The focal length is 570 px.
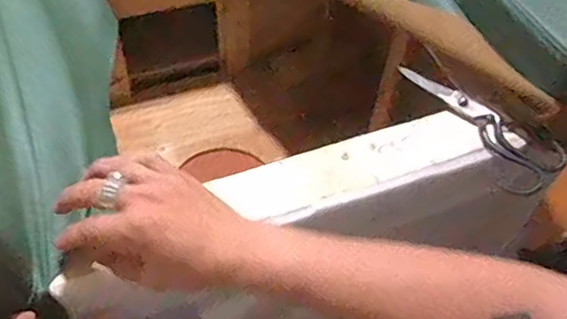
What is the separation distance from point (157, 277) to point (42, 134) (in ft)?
0.71

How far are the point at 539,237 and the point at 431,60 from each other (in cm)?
53.8

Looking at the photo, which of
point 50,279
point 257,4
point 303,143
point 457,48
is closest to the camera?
point 50,279

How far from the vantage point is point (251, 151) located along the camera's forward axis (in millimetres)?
1121

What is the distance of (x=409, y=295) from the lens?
0.42 m

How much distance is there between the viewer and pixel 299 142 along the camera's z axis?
4.102ft

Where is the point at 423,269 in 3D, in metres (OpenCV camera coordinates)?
(0.106, 0.083, 0.426)

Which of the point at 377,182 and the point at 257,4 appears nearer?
the point at 377,182

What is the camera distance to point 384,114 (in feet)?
2.79

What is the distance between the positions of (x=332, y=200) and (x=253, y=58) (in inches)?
26.68

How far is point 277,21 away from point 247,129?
0.724 ft

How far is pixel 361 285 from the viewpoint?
1.390 ft

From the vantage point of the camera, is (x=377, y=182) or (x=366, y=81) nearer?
(x=377, y=182)

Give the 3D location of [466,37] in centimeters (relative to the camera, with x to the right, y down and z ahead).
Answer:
(20.2, -13.4, 62.3)

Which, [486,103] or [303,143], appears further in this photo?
[303,143]

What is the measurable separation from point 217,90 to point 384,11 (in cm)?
57.9

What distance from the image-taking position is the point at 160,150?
1116 millimetres

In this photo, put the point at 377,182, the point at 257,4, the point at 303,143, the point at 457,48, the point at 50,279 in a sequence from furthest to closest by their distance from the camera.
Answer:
the point at 303,143
the point at 257,4
the point at 457,48
the point at 377,182
the point at 50,279

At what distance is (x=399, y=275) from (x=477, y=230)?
694 mm

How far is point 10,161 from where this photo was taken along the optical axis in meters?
0.51

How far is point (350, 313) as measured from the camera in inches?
16.59

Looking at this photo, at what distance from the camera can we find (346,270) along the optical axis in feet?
1.41

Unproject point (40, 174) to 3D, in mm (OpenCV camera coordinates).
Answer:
(-227, 14, 529)
